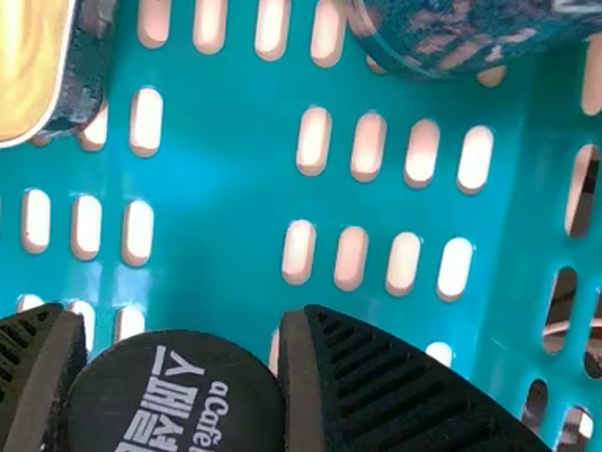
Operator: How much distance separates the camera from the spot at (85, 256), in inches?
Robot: 8.1
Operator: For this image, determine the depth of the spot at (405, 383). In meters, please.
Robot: 0.101
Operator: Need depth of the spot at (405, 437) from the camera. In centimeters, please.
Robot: 8.8
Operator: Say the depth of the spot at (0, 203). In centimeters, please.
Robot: 20.0
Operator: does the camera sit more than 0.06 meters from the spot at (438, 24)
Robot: Yes.
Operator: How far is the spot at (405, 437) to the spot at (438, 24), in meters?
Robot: 0.094
